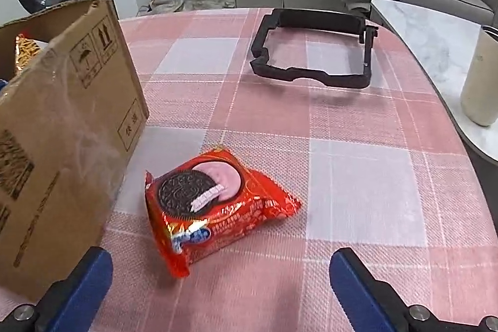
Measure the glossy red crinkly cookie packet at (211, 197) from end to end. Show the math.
Real size ≈ 7.8 cm
Opposite edges: (152, 232), (259, 171)
Apparent size = √((259 − 152)² + (232 − 171)²) = 123 px
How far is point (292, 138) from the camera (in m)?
0.237
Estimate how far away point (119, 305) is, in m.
0.164
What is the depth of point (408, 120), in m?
0.240
